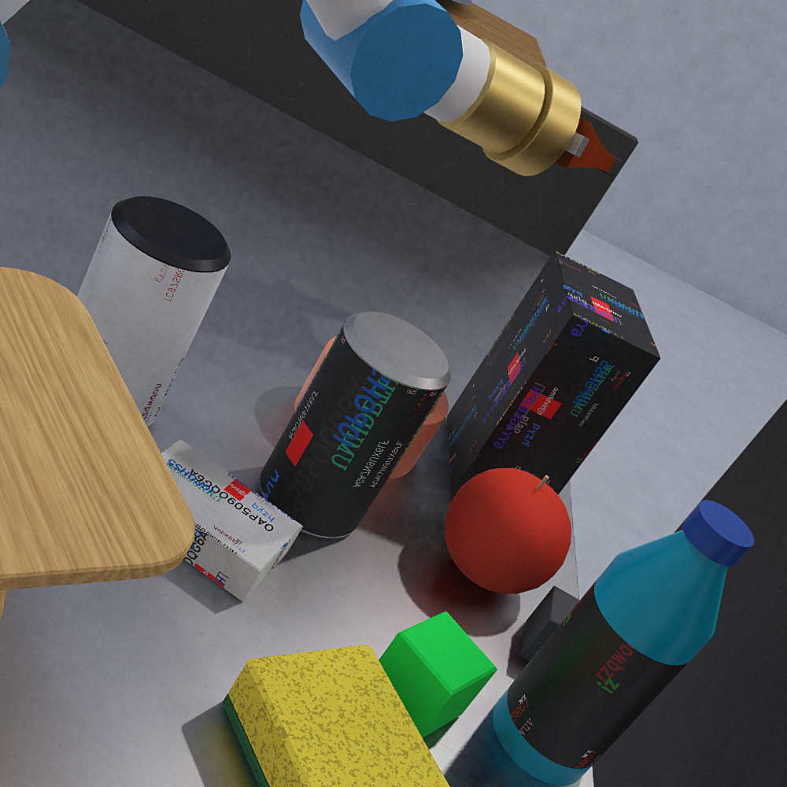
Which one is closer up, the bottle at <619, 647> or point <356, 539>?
The bottle at <619, 647>

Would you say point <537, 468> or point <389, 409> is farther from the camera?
Point <537, 468>

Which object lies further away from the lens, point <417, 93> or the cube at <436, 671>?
Point <417, 93>

